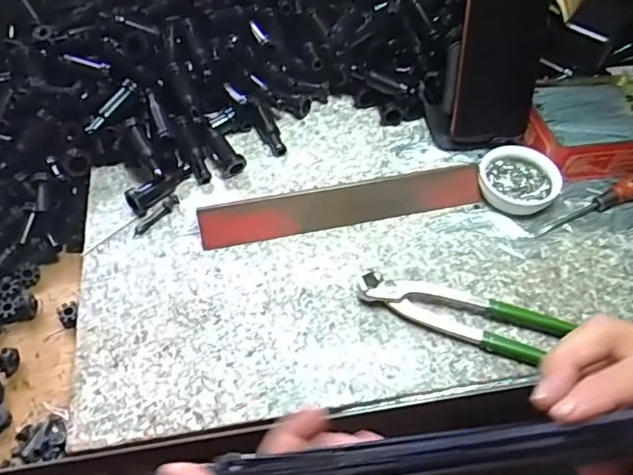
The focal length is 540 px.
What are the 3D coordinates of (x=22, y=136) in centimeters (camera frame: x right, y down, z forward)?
(-26.9, -9.2, 49.8)

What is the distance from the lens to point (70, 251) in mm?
500

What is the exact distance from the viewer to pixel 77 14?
1.863 ft

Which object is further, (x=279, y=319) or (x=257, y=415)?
(x=279, y=319)

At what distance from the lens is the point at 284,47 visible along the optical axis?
1.914 ft

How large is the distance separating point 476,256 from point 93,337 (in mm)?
326

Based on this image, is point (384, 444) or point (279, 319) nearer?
point (384, 444)

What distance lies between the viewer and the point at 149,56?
1.799 feet

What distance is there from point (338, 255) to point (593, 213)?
249mm

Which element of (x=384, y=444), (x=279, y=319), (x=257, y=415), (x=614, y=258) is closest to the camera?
(x=384, y=444)

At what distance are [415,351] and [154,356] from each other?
201 millimetres

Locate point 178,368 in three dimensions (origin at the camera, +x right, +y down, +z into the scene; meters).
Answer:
(-0.104, 0.098, 0.410)

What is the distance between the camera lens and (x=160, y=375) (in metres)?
0.41

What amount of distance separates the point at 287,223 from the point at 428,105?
22.7 cm

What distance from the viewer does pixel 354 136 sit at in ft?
1.88

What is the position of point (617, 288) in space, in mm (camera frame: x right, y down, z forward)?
(258, 44, 466)

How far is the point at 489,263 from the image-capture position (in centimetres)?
47.8

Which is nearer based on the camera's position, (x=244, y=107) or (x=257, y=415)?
(x=257, y=415)

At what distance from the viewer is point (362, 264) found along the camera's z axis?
1.556 ft

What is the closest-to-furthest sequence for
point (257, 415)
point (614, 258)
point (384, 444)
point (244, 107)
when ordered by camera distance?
1. point (384, 444)
2. point (257, 415)
3. point (614, 258)
4. point (244, 107)

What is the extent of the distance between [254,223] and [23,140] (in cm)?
22.8

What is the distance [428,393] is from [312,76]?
36.4 cm

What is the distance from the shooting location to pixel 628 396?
220 millimetres
